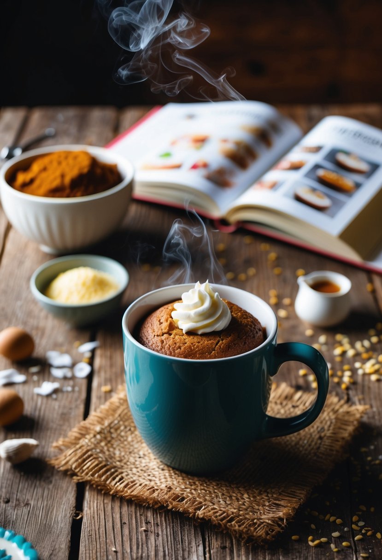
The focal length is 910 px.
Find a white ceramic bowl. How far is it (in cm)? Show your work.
Pixel: (77, 308)
Edges: (31, 289), (126, 286)
Apparent size = √((126 - 31)² + (289 - 286)²) = 95 px
Actual size ≈ 7.7 cm
Distance = focal length × actual size / apparent size = 910 × 7.7 / 95 = 73.8 cm
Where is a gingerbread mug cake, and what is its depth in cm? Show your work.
Pixel: (200, 327)
Edges: (139, 327), (263, 329)
Apparent size = √((263 - 139)² + (329 - 327)²) = 124 px
Actual size ≈ 7.6 cm
Distance = focal length × actual size / apparent size = 910 × 7.6 / 124 = 55.8 cm
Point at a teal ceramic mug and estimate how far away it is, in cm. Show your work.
Pixel: (211, 389)
Edges: (127, 393), (327, 386)
Apparent size = √((327 - 127)² + (393 - 386)²) = 200 px
Actual size ≈ 12.1 cm
Distance = focal length × actual size / apparent size = 910 × 12.1 / 200 = 55.1 cm
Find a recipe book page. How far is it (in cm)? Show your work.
Pixel: (207, 150)
Edges: (111, 148), (301, 133)
Apparent size = √((301 - 111)² + (148 - 133)²) = 191 px
Actual size ≈ 19.4 cm
Distance = focal length × actual size / apparent size = 910 × 19.4 / 191 = 92.4 cm
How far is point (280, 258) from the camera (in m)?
0.83
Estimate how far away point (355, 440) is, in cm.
61.0
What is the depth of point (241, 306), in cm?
59.1
